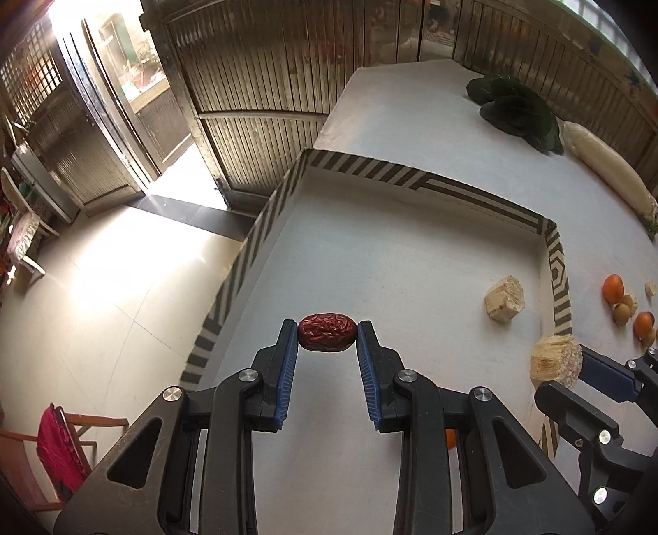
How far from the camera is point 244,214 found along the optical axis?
1.25m

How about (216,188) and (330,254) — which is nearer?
(330,254)

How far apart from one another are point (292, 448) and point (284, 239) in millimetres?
144

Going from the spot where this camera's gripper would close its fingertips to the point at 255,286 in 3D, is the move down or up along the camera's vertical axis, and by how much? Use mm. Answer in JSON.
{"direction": "up", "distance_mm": 23}

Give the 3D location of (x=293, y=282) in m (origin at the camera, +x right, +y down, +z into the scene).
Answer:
(-0.022, 0.009, 0.171)

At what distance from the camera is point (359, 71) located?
13.81 inches

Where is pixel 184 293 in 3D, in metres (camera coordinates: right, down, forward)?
(-0.664, 0.114, 1.055)

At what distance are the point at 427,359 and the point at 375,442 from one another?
0.198ft

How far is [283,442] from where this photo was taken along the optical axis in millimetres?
124

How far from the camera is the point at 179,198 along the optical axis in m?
1.35

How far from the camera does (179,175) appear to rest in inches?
57.28

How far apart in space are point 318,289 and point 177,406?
0.12 metres

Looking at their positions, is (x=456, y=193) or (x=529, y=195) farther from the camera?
(x=529, y=195)

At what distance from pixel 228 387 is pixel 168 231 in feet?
4.81

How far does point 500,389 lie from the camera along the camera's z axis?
0.418 feet

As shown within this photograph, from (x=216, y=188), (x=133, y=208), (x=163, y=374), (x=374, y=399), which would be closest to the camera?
(x=374, y=399)

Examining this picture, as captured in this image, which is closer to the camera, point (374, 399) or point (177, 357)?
point (374, 399)

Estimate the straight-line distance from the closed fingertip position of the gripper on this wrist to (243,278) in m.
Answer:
0.06

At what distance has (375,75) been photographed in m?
0.34

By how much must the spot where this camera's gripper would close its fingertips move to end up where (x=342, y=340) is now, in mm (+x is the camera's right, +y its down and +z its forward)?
(8, -2, -17)

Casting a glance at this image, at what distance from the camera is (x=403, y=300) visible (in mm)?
162

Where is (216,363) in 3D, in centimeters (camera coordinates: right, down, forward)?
(-6.8, 5.9, 14.0)

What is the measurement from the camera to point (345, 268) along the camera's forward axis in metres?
0.17

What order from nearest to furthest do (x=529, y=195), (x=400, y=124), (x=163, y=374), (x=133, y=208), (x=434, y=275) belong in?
(x=434, y=275) → (x=529, y=195) → (x=400, y=124) → (x=163, y=374) → (x=133, y=208)

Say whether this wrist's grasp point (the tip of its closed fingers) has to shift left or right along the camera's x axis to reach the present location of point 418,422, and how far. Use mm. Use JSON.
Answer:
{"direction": "right", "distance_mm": 26}

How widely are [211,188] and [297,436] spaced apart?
152.2 centimetres

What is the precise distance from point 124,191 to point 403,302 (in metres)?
1.94
